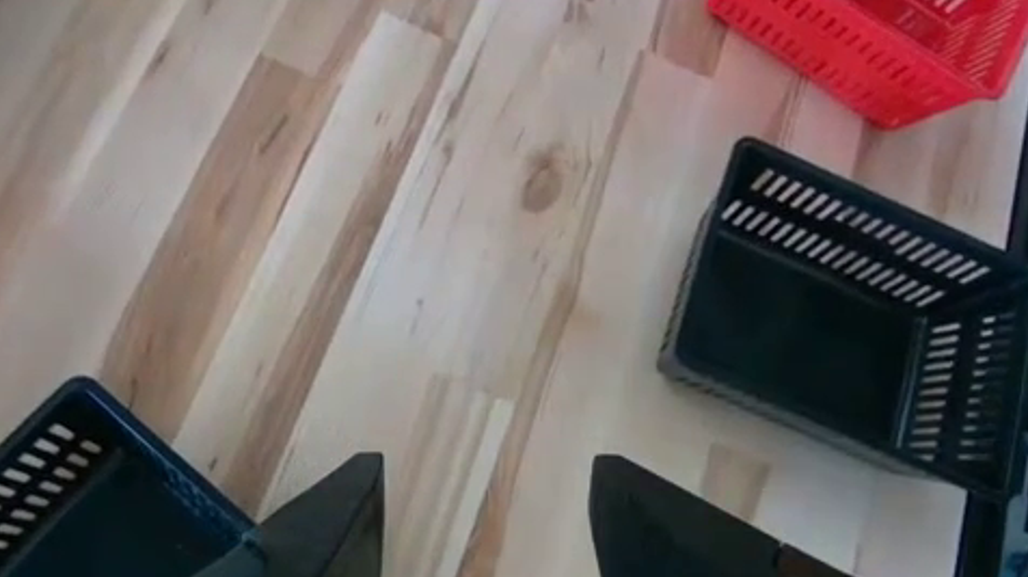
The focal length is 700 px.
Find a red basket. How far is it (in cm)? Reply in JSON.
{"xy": [903, 39], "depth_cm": 32.8}
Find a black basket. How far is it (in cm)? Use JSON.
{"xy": [856, 318], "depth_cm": 35.9}
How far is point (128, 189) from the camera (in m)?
0.319
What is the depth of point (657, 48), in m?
0.378
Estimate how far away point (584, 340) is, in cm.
33.5
